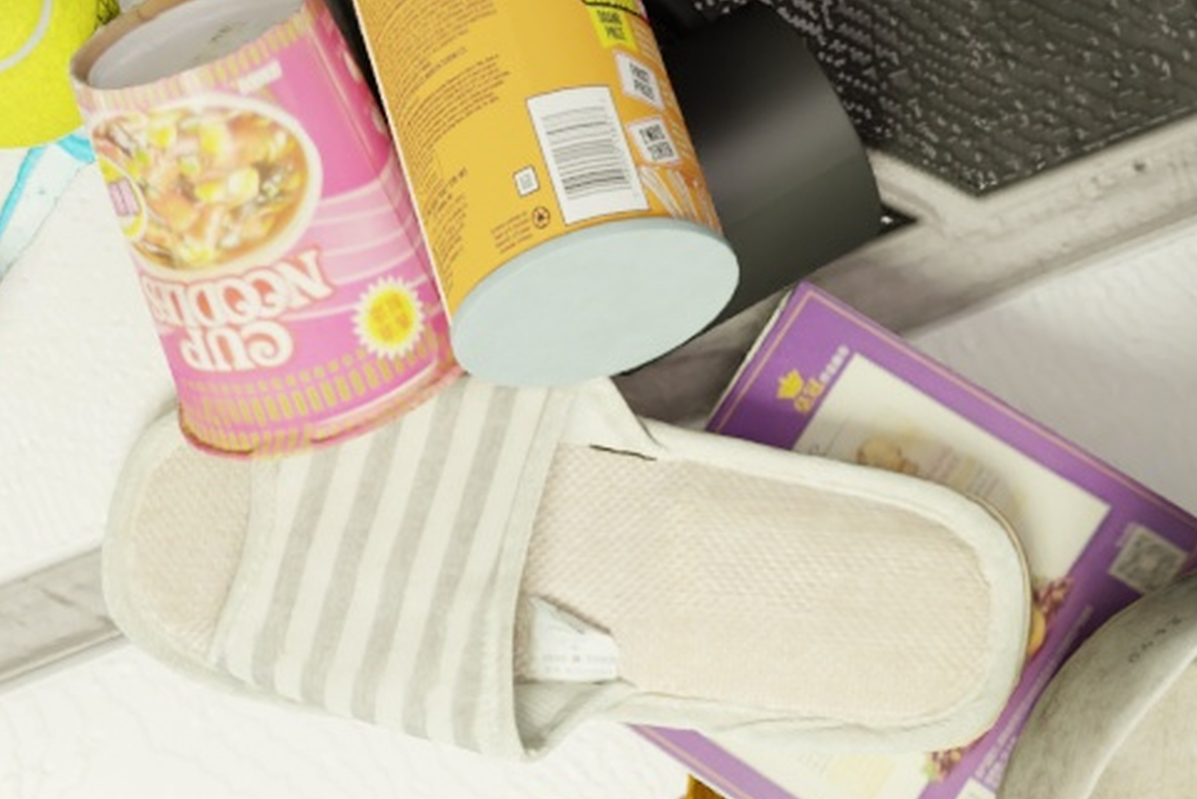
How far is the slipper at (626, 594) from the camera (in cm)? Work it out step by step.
Edge pixels: (104, 576), (1025, 576)
Real size across the line of sight: about 26.5 cm
Size in pixels = 1025 - 104 = 921 px
Focal length: about 2280 px
Depth = focal length * real size / size in pixels = 2280 * 26.5 / 921 = 65.6 cm
